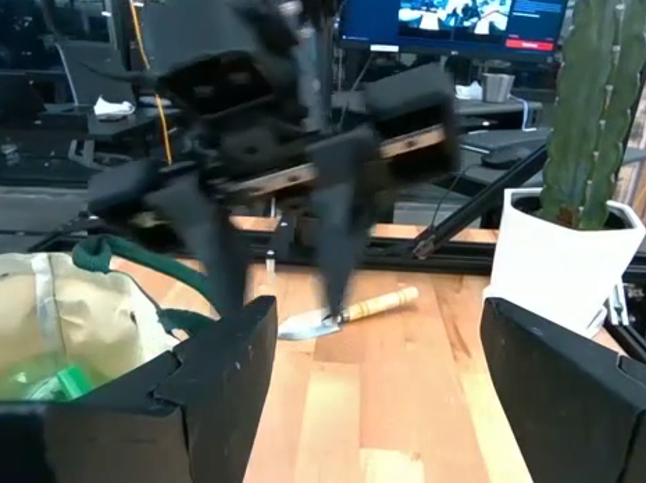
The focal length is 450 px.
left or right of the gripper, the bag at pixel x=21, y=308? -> Confirmed: left.
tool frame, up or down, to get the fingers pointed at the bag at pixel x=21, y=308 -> It's down in the gripper's frame.
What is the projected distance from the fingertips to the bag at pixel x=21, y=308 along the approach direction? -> 14.9 centimeters forward.
